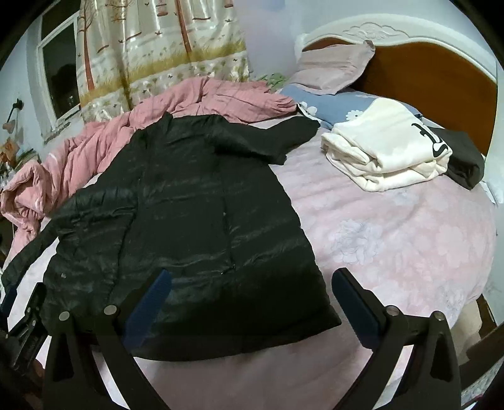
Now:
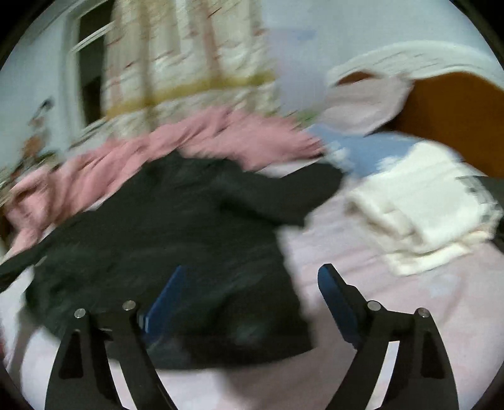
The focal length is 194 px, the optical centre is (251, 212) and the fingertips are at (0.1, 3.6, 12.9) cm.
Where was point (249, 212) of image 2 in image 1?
[242, 153]
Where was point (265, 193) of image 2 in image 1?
[253, 138]
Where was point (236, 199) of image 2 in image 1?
[229, 143]
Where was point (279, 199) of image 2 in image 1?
[266, 142]
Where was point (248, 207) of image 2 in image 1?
[240, 149]
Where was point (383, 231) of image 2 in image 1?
[350, 162]
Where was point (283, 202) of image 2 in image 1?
[270, 144]
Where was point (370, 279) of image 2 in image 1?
[346, 193]
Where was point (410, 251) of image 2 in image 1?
[373, 173]
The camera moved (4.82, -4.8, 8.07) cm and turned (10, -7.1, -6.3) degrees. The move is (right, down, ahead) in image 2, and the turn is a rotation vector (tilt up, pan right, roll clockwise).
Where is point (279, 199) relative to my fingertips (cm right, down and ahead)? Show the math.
In image 1: (266, 142)
Lens distortion: too large to triangulate
Depth by eye ≈ 34.4 cm
Right of the camera ≈ 5.1 cm
Down from the camera ≈ -2.4 cm
From the fingertips = (right, down, depth) - fingertips = (5.1, -2.4, 34.4) - (0.1, 3.6, 12.9) = (5.0, -6.0, 21.5) cm
Is that point where the fingertips would close? no
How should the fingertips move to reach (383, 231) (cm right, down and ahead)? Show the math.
In image 1: (350, 162)
Lens distortion: too large to triangulate
Depth by eye ≈ 22.9 cm
Right of the camera ≈ 18.9 cm
Down from the camera ≈ 2.8 cm
From the fingertips = (right, down, depth) - fingertips = (18.9, 2.8, 22.9) - (0.1, 3.6, 12.9) = (18.8, -0.8, 10.0) cm
Is that point where the fingertips would close? no
